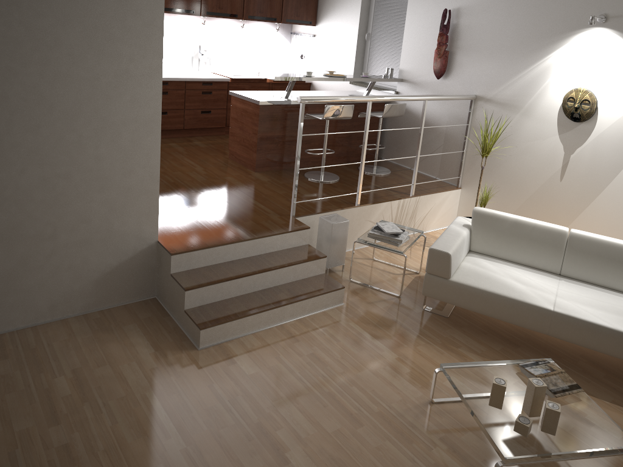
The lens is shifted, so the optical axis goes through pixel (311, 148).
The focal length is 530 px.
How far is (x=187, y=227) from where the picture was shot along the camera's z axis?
13.7 ft

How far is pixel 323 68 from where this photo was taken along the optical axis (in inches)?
308

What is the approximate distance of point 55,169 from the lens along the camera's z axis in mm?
3350

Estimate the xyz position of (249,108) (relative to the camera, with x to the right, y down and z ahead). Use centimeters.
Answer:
(-68, -44, 583)

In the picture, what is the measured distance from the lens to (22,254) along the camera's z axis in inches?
132

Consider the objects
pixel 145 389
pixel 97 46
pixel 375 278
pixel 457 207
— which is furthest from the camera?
pixel 457 207

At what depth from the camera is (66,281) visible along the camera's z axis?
356cm

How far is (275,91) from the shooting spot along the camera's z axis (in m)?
6.45

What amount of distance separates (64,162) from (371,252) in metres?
2.92

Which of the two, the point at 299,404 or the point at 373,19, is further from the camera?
the point at 373,19

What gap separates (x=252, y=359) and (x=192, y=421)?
0.62 m

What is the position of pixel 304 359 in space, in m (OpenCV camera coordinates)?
(-0.04, 1.36, 3.42)

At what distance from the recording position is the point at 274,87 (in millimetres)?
7729

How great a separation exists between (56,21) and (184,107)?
3844mm

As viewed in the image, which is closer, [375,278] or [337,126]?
[375,278]

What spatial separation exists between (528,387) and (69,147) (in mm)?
2985

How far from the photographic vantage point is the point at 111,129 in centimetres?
350

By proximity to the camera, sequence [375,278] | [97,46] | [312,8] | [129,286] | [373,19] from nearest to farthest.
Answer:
[97,46], [129,286], [375,278], [373,19], [312,8]

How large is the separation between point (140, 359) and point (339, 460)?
1.36 m

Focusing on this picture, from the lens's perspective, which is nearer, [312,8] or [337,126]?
[337,126]

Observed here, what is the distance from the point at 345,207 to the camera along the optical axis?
4983 mm

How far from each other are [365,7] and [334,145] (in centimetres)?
205

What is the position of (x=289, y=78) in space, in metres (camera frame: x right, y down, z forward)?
(-0.23, -0.73, 5.57)
